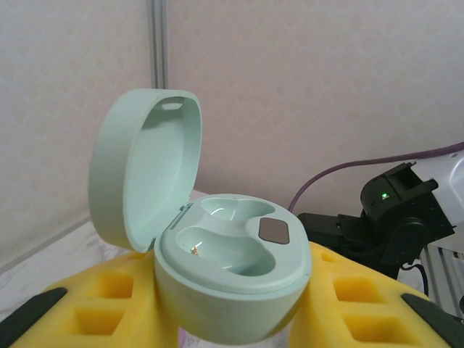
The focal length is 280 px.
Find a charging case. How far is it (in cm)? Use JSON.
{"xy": [233, 254], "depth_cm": 8.1}
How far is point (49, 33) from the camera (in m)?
0.51
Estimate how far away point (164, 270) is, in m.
0.07
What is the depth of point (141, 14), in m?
0.69
